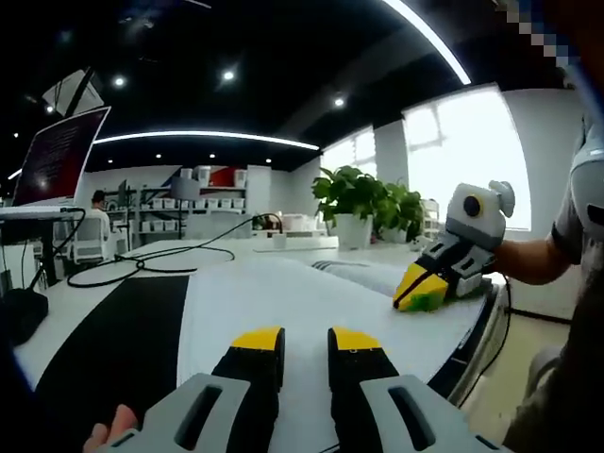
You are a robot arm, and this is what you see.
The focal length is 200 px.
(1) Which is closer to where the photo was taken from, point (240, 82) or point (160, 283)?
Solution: point (160, 283)
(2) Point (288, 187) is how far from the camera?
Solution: 5.50 metres
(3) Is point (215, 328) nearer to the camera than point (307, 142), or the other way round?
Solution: point (215, 328)
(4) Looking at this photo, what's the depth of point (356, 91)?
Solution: 2.24 metres
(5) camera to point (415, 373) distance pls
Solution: 0.08 metres
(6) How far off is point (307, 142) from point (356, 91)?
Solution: 2.03 metres
